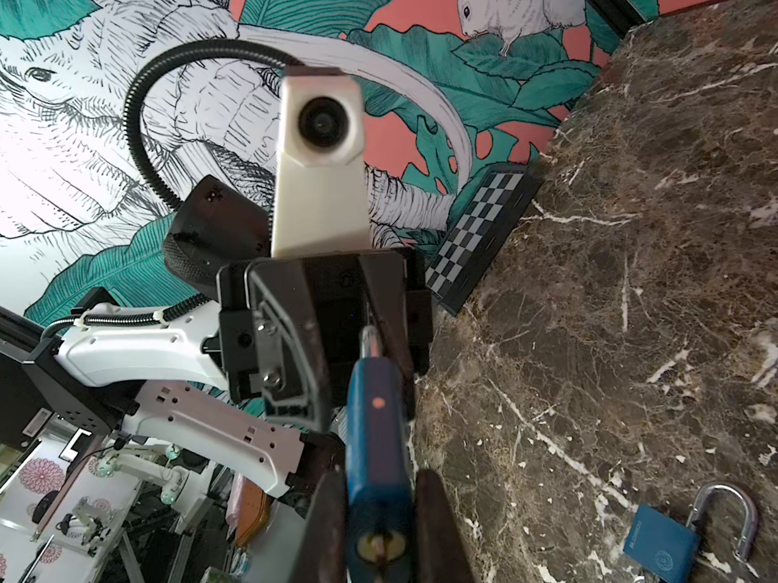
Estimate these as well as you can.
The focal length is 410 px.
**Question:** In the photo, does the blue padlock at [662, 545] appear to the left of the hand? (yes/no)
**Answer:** no

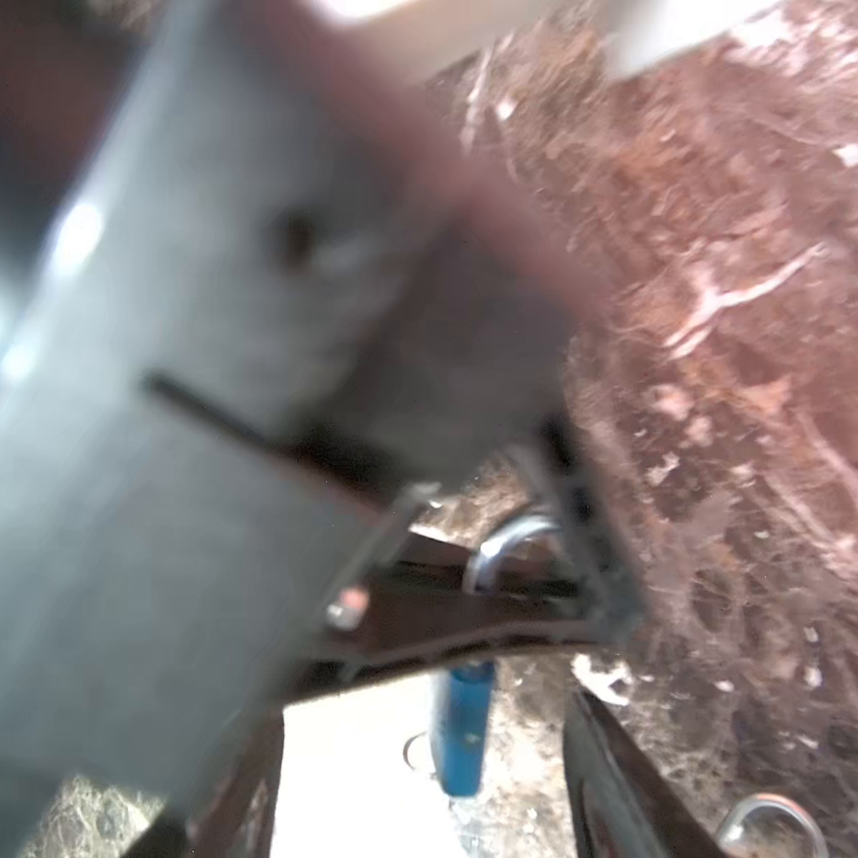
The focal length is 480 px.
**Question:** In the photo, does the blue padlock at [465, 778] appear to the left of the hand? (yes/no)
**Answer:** no

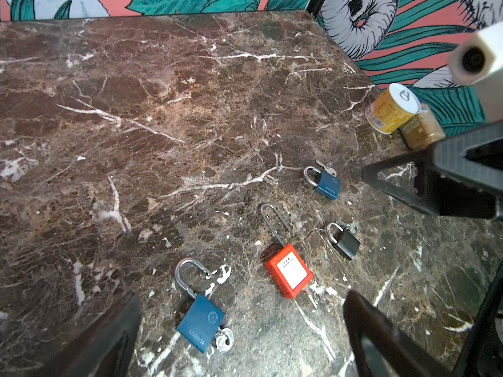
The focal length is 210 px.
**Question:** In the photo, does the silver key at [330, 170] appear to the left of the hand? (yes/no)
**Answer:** no

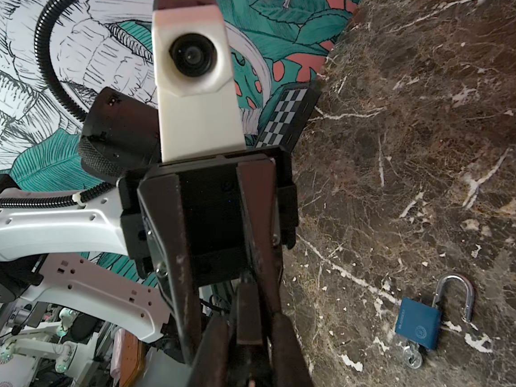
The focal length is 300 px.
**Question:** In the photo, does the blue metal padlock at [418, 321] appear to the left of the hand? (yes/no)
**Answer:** no

